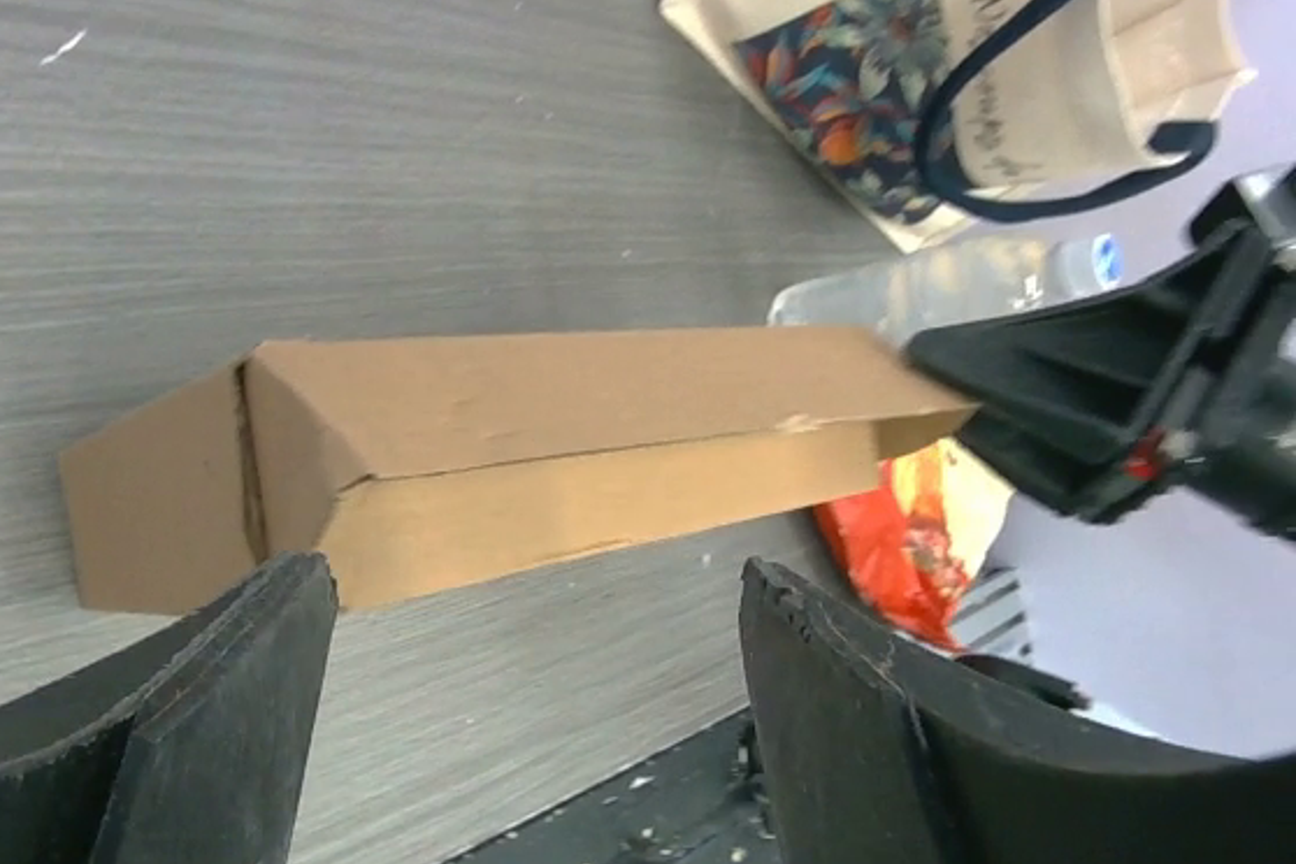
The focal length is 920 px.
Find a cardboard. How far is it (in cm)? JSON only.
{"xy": [442, 463], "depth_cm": 18.3}
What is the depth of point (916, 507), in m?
0.67
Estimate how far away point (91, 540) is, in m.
0.32
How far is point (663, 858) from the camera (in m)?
0.51
